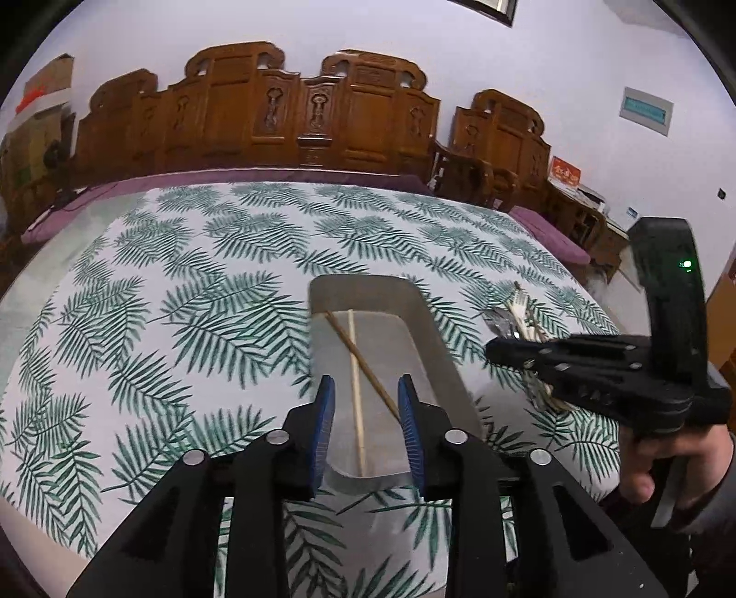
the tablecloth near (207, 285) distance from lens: 334 millimeters
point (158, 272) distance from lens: 335 millimeters
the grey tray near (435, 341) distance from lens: 276 millimeters
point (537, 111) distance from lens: 1169 millimeters
